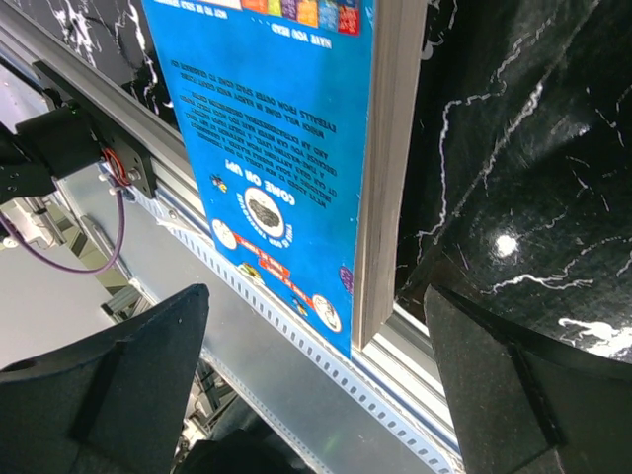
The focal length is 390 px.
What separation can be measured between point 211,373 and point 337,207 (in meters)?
0.847

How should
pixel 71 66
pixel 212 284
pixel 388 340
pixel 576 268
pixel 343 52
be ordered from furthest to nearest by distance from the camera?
pixel 212 284 > pixel 71 66 > pixel 388 340 > pixel 576 268 > pixel 343 52

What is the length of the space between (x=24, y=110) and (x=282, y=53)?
0.683m

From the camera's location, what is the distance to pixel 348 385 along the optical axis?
1.202 feet

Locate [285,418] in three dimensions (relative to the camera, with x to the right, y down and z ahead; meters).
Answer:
(-0.054, 0.281, 0.612)

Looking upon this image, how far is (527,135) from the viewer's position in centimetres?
13.5

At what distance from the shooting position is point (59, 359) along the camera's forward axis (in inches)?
3.05

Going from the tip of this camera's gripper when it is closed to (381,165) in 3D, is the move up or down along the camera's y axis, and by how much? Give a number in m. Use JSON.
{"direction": "up", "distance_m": 0.046}

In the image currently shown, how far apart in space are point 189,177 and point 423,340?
9.41 inches

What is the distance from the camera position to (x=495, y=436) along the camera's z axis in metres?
0.090

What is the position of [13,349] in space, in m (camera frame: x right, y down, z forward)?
(-1.700, 0.598, 2.121)

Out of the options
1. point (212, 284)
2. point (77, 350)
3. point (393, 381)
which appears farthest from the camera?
point (212, 284)

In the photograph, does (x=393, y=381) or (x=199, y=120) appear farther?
(x=393, y=381)

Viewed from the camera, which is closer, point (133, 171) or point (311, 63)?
point (311, 63)

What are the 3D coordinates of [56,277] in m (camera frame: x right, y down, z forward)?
(-1.616, 0.226, 2.351)

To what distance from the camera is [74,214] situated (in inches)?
34.35

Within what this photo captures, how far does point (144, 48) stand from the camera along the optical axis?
0.270 metres

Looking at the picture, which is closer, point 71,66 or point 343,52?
point 343,52

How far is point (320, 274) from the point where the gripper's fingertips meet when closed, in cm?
4.0

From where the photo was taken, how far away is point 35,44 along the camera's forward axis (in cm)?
41.2

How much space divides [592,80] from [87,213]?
0.849 meters

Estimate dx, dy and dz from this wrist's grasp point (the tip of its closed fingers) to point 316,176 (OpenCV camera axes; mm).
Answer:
(0, -44, 0)

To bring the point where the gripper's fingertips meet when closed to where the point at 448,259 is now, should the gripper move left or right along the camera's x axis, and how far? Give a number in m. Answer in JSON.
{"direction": "right", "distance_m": 0.066}

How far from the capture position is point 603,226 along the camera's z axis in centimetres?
13.5

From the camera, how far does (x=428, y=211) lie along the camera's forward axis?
0.185 metres

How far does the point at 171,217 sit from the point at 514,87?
1.204ft
